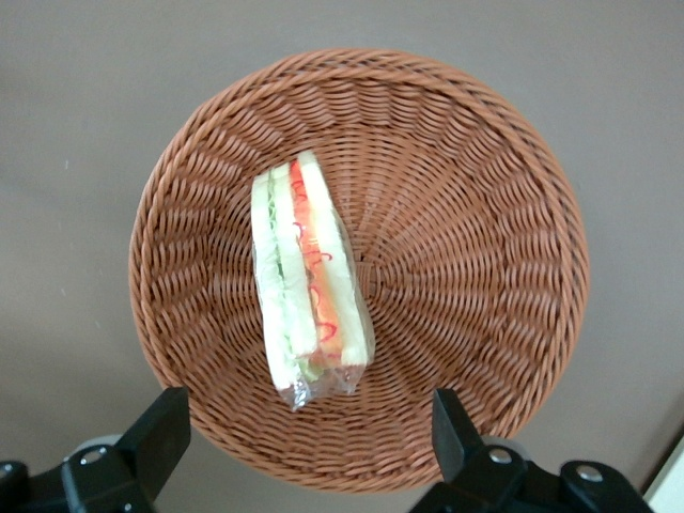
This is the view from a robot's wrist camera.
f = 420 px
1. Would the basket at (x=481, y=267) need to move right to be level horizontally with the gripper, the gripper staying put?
no
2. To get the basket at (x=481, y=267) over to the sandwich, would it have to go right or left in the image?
left
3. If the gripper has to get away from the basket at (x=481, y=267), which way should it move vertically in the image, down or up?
down
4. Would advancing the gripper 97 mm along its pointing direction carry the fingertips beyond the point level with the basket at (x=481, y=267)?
no
